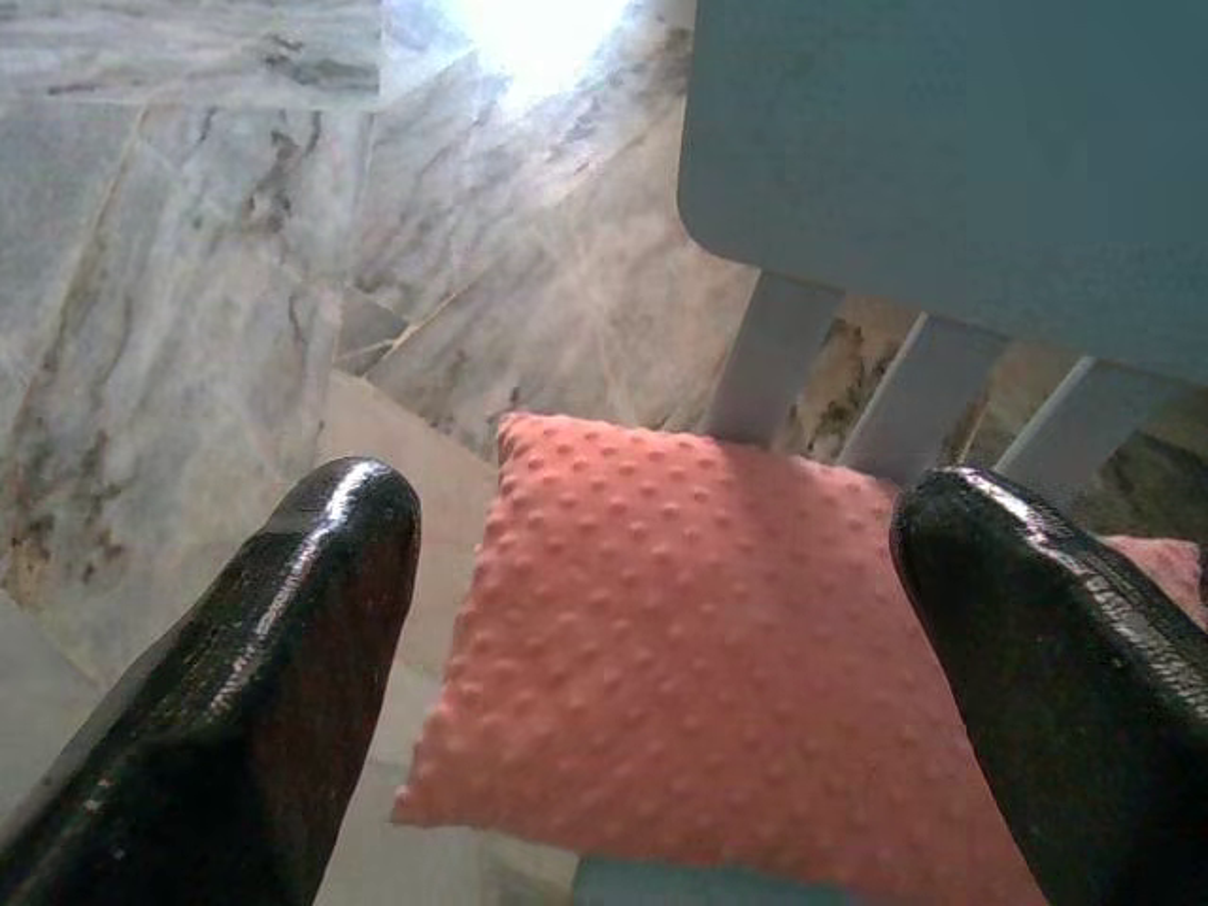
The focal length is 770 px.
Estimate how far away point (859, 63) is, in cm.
31.5
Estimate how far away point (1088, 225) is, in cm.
34.7
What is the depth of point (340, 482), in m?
0.09
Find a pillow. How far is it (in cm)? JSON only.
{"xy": [693, 678], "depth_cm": 37.2}
